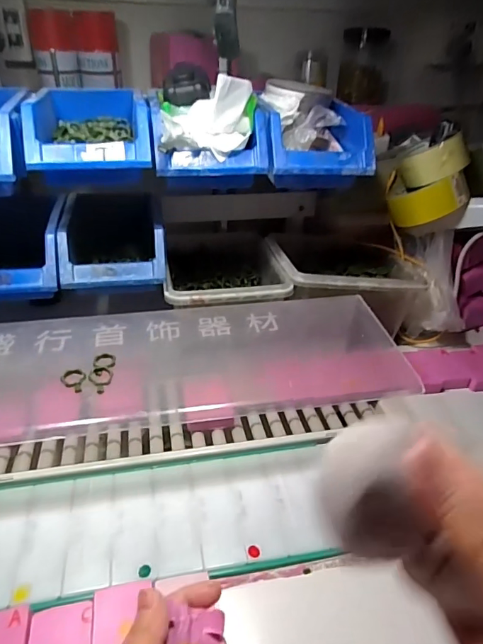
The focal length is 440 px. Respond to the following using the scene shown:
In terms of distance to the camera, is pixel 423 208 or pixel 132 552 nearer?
pixel 132 552

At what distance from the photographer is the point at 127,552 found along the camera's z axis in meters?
0.381

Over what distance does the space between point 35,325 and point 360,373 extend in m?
0.397

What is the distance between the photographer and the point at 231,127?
0.475 m

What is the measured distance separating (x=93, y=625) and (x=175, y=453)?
7.09 inches

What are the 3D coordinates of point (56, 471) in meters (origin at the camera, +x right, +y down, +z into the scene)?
(-0.190, 0.154, 0.455)

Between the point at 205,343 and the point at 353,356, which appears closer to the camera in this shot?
the point at 205,343

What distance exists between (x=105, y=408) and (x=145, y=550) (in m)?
0.187

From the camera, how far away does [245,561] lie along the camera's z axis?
37.9 cm

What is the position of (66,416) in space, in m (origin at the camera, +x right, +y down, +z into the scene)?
(-0.200, 0.108, 0.506)

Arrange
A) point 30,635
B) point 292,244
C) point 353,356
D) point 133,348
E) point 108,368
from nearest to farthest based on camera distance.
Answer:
point 30,635 < point 108,368 < point 133,348 < point 353,356 < point 292,244

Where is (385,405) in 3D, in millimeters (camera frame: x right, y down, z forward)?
(183, 106, 566)

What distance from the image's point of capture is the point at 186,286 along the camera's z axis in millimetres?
638

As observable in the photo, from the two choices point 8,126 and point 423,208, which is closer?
point 8,126

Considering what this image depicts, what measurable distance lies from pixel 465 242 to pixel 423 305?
10.2 centimetres

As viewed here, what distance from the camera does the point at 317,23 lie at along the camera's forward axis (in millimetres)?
770

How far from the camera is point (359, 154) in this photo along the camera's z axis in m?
0.515

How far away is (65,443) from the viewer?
48.9 cm

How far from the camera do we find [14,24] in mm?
677

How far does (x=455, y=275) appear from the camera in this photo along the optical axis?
637 millimetres

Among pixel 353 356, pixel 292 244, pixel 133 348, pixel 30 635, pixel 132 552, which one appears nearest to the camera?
pixel 30 635

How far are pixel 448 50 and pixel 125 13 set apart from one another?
0.581 m

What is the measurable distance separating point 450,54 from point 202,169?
653 millimetres
